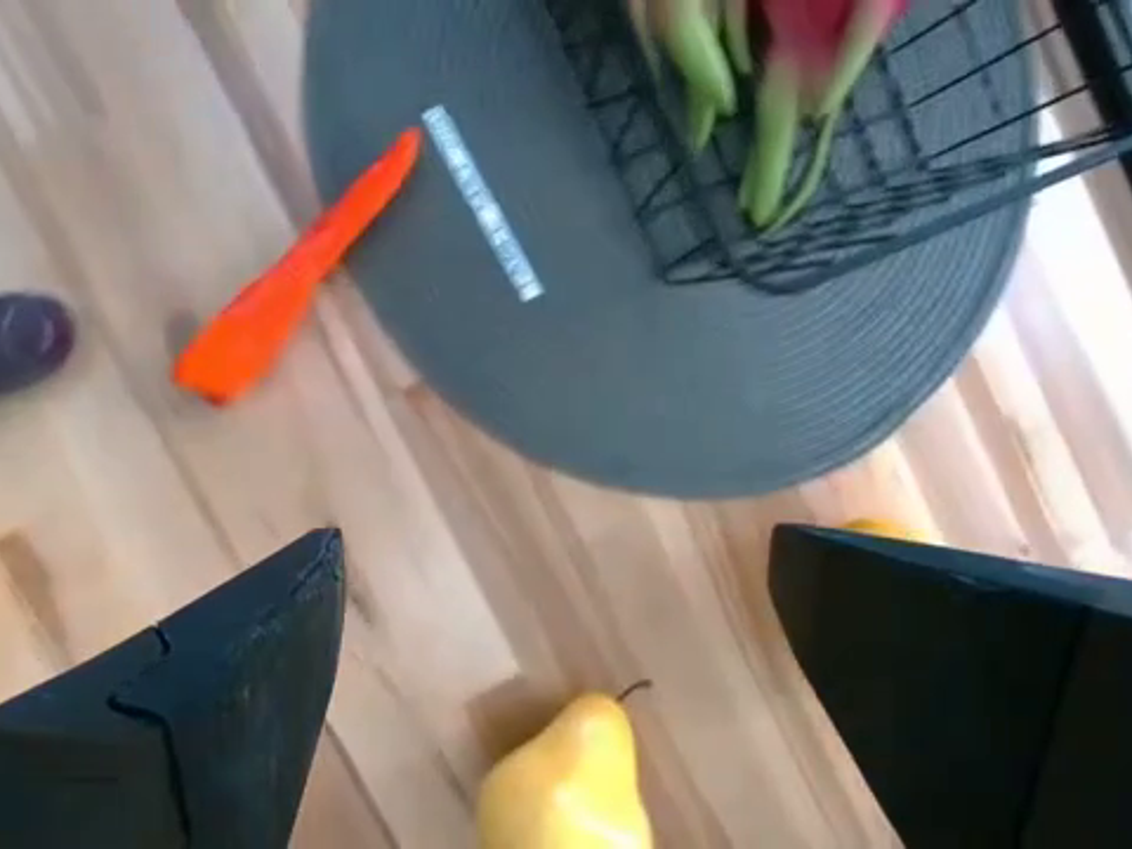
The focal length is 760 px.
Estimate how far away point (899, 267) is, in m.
0.391
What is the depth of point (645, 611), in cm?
37.2
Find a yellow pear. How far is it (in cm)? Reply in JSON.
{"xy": [562, 774], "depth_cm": 31.4}
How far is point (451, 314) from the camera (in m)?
0.356
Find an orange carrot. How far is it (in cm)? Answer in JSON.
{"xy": [300, 267], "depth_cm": 32.3}
